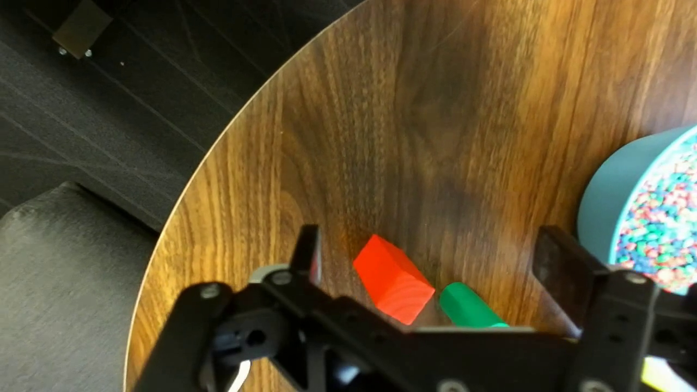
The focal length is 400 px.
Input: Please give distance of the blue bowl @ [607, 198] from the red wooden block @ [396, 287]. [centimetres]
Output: 17.7 centimetres
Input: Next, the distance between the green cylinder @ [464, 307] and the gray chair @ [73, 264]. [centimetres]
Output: 89.4 centimetres
